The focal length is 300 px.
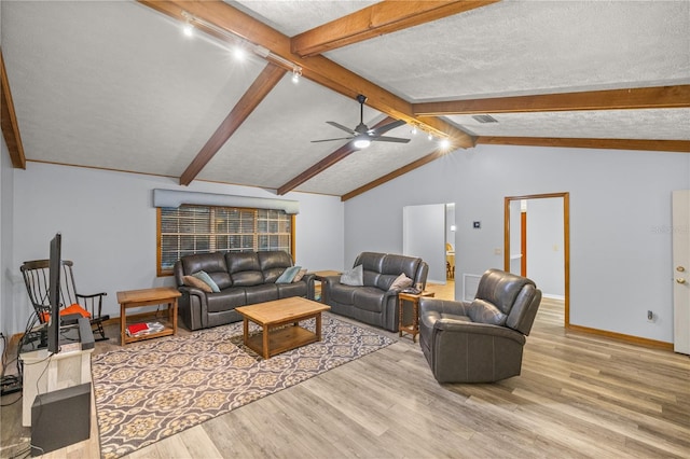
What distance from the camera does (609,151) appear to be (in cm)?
418

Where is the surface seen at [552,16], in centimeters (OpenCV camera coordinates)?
(121, -124, 177)

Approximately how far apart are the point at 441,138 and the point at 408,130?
1.84 feet

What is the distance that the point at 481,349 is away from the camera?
2777mm

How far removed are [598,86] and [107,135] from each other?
530 cm

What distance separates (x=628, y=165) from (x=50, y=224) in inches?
310

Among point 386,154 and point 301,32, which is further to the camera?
point 386,154

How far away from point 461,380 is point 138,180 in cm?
539

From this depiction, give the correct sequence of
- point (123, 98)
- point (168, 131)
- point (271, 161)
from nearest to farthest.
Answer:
point (123, 98) < point (168, 131) < point (271, 161)

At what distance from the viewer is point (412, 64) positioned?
106 inches

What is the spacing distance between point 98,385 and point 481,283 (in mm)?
4036

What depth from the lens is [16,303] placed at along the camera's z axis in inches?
155

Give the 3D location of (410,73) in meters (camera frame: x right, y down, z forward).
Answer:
(0.63, -1.49, 2.92)

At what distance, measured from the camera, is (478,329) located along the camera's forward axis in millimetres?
2748

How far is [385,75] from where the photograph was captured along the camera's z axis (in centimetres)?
309

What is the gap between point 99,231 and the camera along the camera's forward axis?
460 cm

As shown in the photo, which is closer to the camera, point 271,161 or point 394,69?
point 394,69

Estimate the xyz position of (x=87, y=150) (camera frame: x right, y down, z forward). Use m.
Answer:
(-3.44, -1.06, 4.08)

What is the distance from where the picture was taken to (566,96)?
2910 millimetres

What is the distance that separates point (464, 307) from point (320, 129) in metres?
3.17

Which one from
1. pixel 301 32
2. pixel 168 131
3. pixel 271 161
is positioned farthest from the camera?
pixel 271 161

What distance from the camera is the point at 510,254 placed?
17.6 ft

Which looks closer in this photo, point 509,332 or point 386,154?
point 509,332
